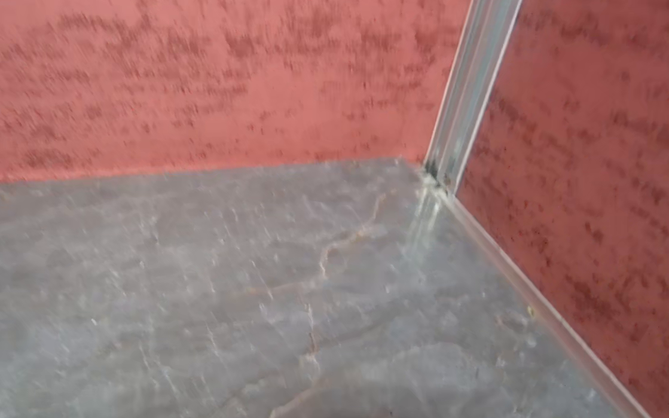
Operator: How far away from the viewer does pixel (70,167) sit? Measure in meters.
Robot: 0.406 m.
Operator: Camera-to-pixel (595,363) range? Measure in meters.
Robot: 0.369 m.
Operator: whether pixel (230,267) is farther from the viewer than pixel (45,110)
(Y/N)
Robot: N.
